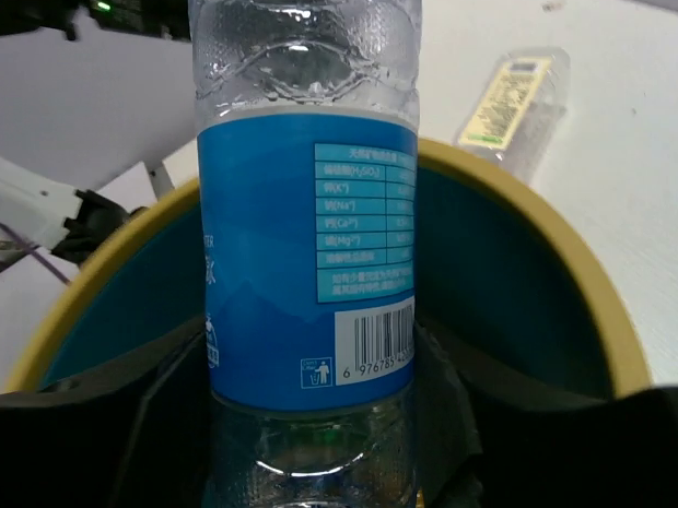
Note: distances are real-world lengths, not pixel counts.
Length of the straight line joining the point at <581, 181> and the point at <8, 109>? No need to be exact. Say it as you would aloud. Answer: eighty-two centimetres
Looking at this photo, what's the depth of the point at <291, 16>? No need to be exact. Say it as you would aloud. Answer: ten centimetres
I need to know which is nearer the camera, the point at <128, 80> or the point at <656, 168>. Answer: the point at <656, 168>
